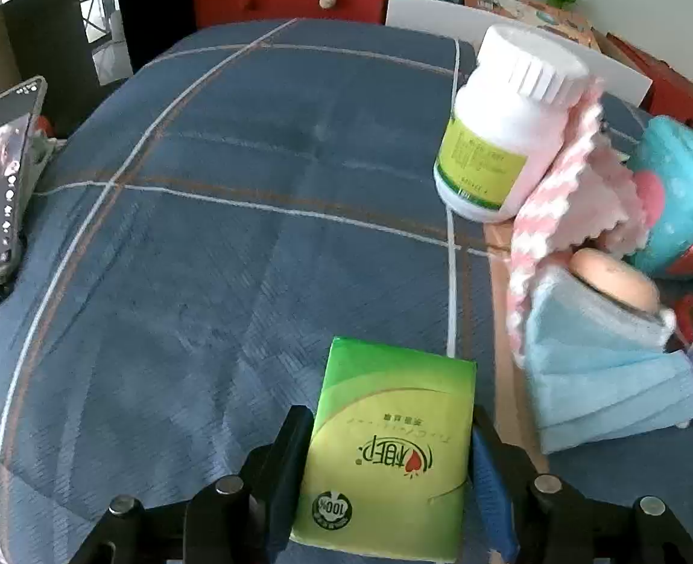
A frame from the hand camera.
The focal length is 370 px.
- estimated depth of the blue plaid tablecloth at (205, 243) (cm): 17.2
- the white pill bottle at (506, 127) ↔ the blue plaid tablecloth at (205, 243) distance (cm): 14.9
- distance camera to the green tissue pack at (392, 442) (cm): 9.4
- true distance point (411, 24) to the green tissue pack at (392, 442) (cm): 51.6
- the white pill bottle at (506, 127)-to-point (246, 237) depth gap (cm): 3.3
- camera depth of point (535, 121) (cm): 13.6
